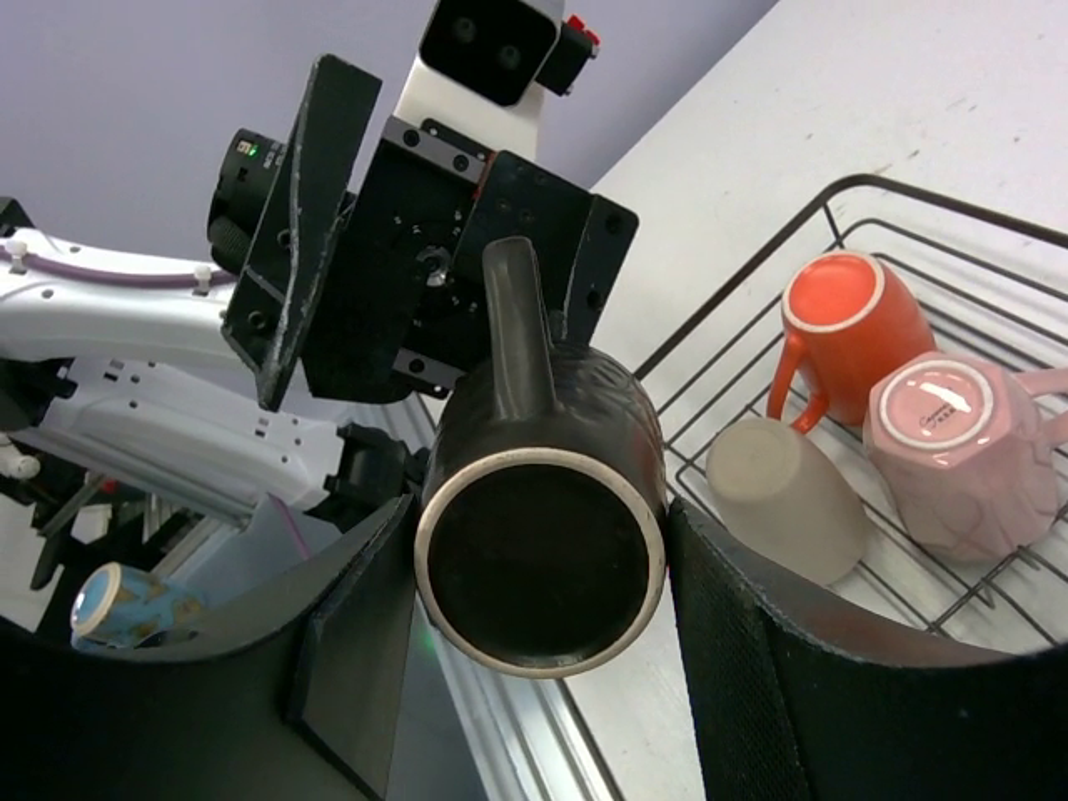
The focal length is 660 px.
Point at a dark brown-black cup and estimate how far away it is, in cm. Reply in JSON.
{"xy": [543, 559], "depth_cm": 13.0}
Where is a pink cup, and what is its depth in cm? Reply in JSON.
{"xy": [960, 451], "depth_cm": 28.9}
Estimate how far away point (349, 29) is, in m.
0.64
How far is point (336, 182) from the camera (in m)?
0.20
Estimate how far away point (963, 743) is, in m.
0.05
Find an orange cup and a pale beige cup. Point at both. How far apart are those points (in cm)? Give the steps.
Orange cup: at (851, 326), depth ≈ 35.9 cm
Pale beige cup: at (785, 493), depth ≈ 33.4 cm
Gap across the image ≈ 10.0 cm
Depth gap = 35.9 - 33.4 = 2.5 cm
Straight-line distance = √(gap across the image² + depth gap²) = √(10.0² + 2.5²) = 10.3 cm
